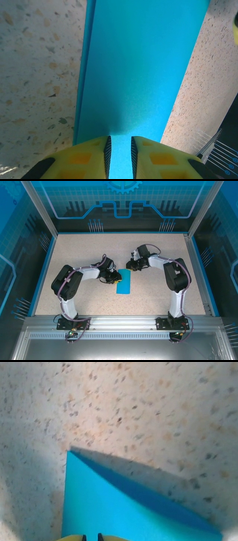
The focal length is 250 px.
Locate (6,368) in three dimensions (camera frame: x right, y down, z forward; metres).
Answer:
(-0.083, -0.061, 0.179)

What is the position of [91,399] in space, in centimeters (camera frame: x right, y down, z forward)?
(-1.4, -2.7, 13.2)

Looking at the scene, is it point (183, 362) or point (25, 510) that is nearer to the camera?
point (183, 362)

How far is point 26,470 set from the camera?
188 mm

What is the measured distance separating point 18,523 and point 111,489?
126 mm

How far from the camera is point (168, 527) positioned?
0.373 feet

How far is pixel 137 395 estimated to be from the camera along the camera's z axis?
0.12 meters

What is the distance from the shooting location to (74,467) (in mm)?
149

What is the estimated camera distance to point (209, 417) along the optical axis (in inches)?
3.84

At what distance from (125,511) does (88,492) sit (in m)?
0.03

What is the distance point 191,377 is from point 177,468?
1.43 inches

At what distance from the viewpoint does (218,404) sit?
0.10 meters

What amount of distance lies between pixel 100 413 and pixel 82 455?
28 mm

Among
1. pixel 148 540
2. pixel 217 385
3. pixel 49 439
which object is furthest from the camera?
pixel 49 439

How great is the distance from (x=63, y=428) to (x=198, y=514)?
0.09 meters

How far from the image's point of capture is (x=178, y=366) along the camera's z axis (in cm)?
10.1

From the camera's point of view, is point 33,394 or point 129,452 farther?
point 33,394

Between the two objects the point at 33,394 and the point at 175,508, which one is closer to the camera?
the point at 175,508

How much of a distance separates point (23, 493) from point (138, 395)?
0.439 ft

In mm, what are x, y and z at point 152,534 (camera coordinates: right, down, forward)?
(15, 39, 121)

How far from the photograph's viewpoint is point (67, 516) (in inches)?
6.46

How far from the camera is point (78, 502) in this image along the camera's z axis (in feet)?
0.51

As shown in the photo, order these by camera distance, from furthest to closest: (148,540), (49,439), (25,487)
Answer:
(25,487) > (49,439) > (148,540)
